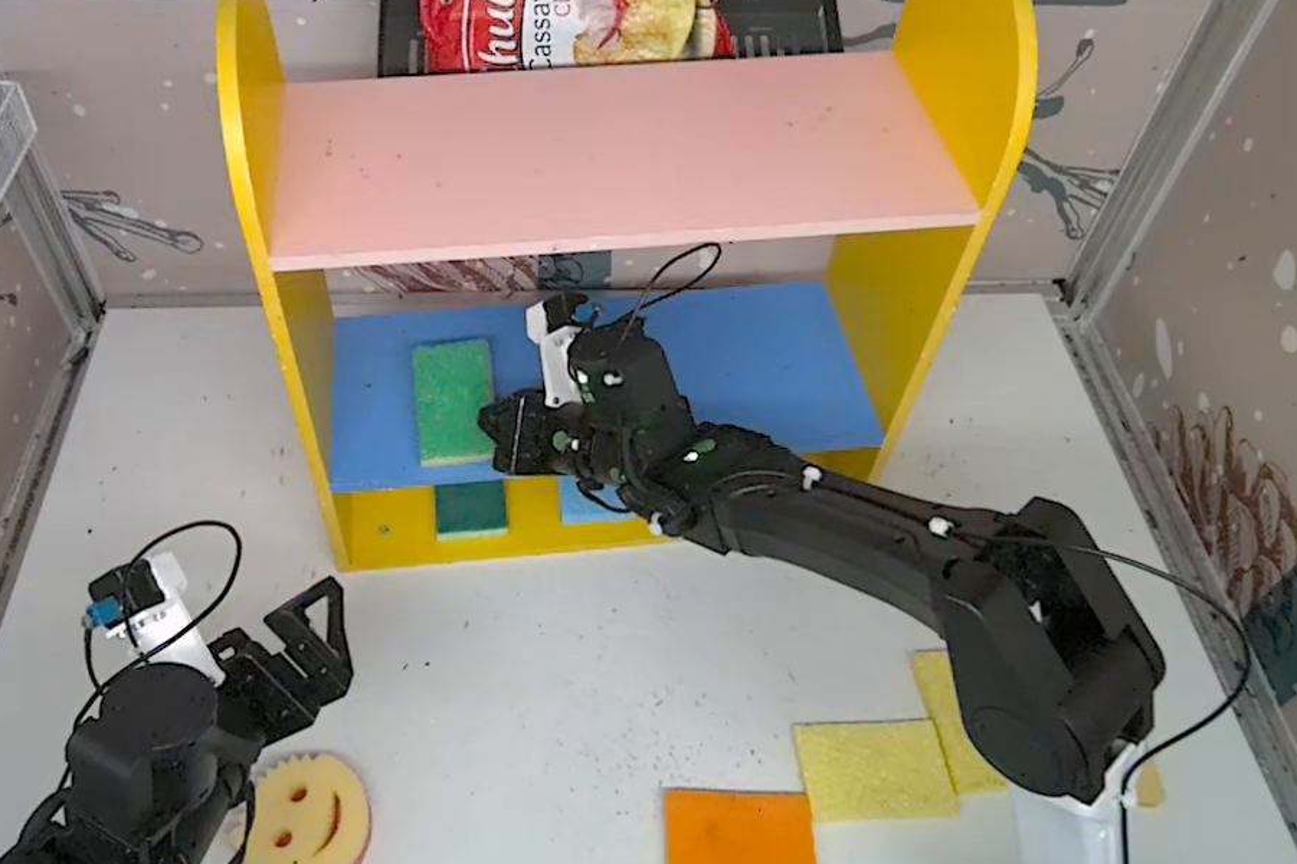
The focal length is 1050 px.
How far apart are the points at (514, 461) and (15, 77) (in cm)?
66.6
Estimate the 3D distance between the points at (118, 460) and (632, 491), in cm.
63.2
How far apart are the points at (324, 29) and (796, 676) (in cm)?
75.1
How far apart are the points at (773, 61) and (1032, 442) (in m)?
0.53
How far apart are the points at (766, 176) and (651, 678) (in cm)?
45.2
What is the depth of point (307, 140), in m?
0.77
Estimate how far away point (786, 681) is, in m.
0.93
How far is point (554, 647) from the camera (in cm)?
95.2
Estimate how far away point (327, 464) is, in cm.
87.6
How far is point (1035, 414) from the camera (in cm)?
112.1
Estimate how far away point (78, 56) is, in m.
1.02
